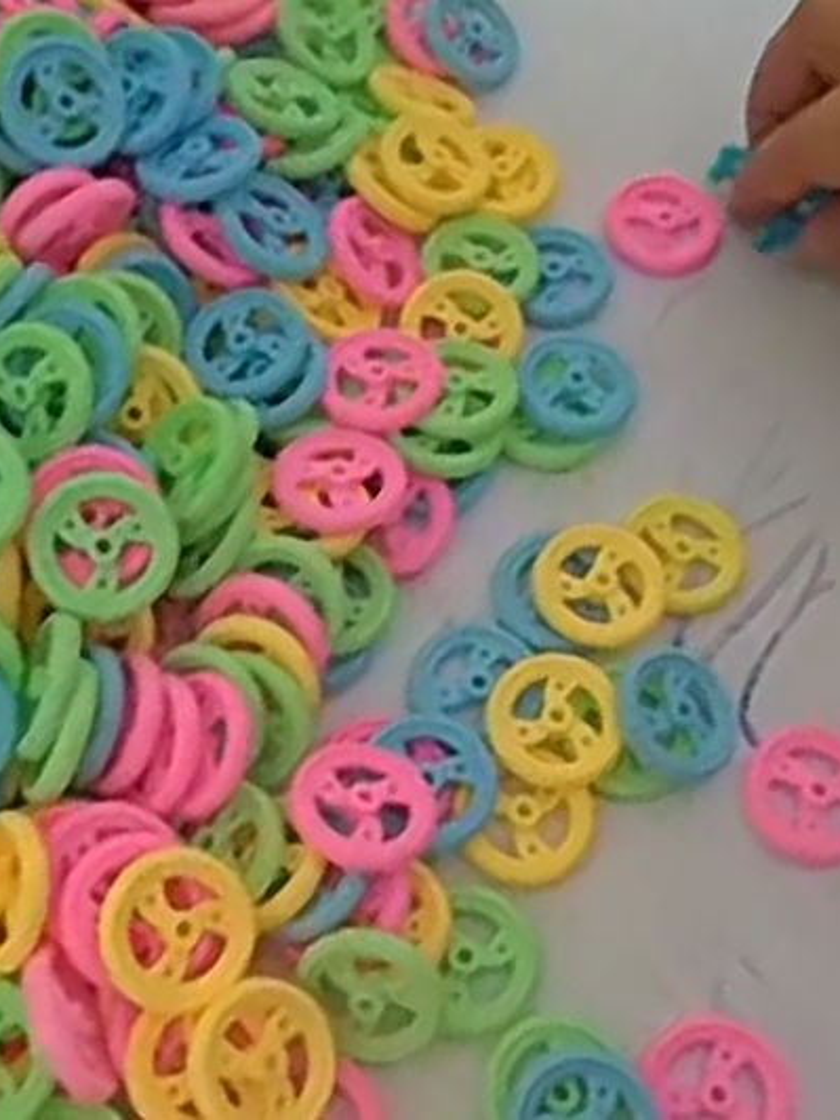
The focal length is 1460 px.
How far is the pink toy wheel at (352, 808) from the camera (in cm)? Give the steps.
Edge pixels: (285, 807), (439, 807)
Physical size ≈ 3.1 cm
Apparent size = 439 - 285 = 154 px
Depth = focal length * physical size / apparent size = 1460 * 3.1 / 154 = 29.4 cm
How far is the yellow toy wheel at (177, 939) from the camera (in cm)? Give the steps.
Edge pixels: (177, 845), (177, 1013)
Physical size ≈ 3.2 cm
Apparent size = 1013 - 845 = 168 px
Depth = focal length * physical size / apparent size = 1460 * 3.2 / 168 = 27.8 cm
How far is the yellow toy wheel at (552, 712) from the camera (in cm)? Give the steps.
Edge pixels: (484, 720), (618, 720)
Physical size ≈ 2.9 cm
Apparent size = 618 - 484 = 134 px
Depth = focal length * physical size / apparent size = 1460 * 2.9 / 134 = 31.6 cm
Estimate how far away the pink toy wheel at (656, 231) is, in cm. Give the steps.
Edge pixels: (602, 222), (725, 222)
Physical size ≈ 3.2 cm
Apparent size = 725 - 602 = 123 px
Depth = focal length * physical size / apparent size = 1460 * 3.2 / 123 = 38.0 cm
